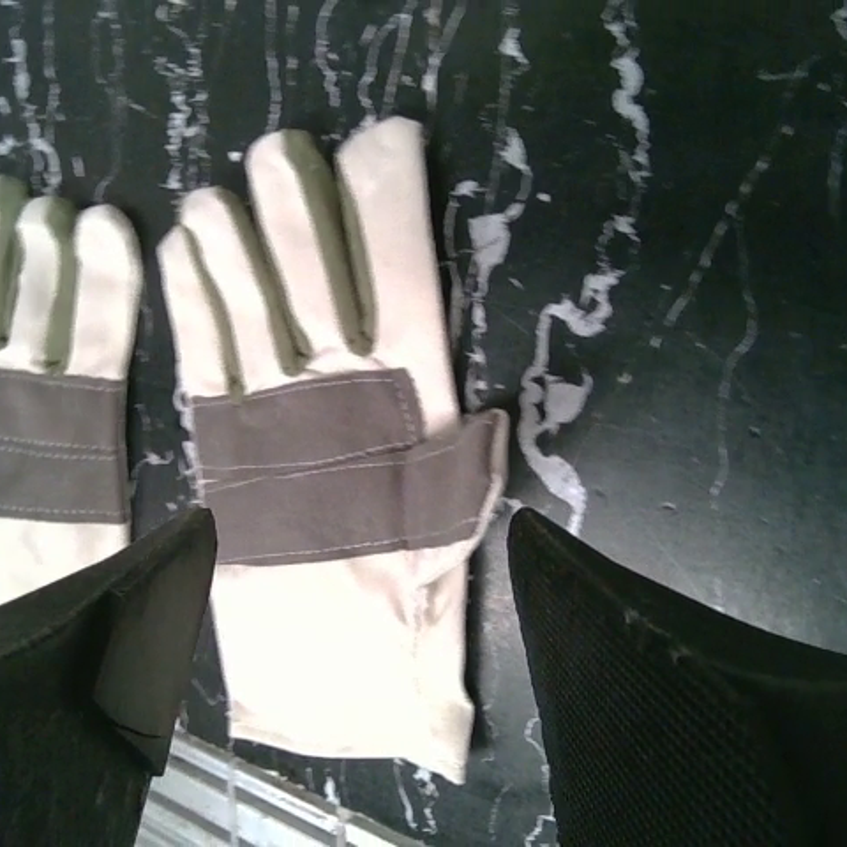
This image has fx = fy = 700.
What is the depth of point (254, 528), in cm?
29.6
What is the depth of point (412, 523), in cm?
25.4
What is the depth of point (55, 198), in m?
0.345
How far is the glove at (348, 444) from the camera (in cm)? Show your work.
Actual size: about 25.2 cm
Endpoints: (302, 132), (395, 756)
Size in the image = sqrt((395 - 302)^2 + (756 - 132)^2) = 631 px
Distance = focal length * actual size / size in the image = 700 * 25.2 / 631 = 28.0 cm
